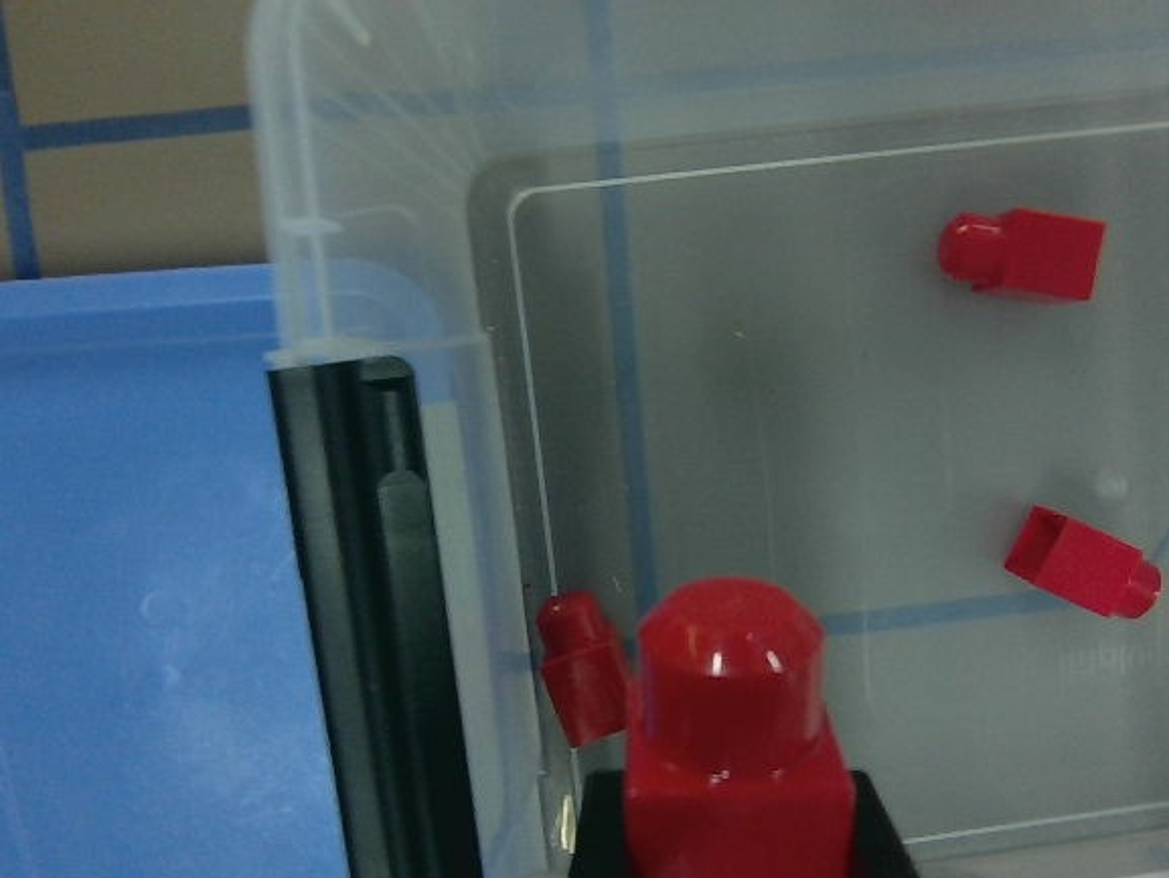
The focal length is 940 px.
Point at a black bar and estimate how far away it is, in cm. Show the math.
Position in the image: (349, 414)
Opposite edges: (316, 665), (450, 645)
Apparent size = sqrt((450 - 316)^2 + (665 - 645)^2) = 135 px
Actual size ≈ 3.2 cm
Distance from the camera = focal length * actual size / apparent size = 940 * 3.2 / 135 = 22.3 cm
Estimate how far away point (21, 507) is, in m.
0.390
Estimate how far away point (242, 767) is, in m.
0.410
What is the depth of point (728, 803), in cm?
13.0
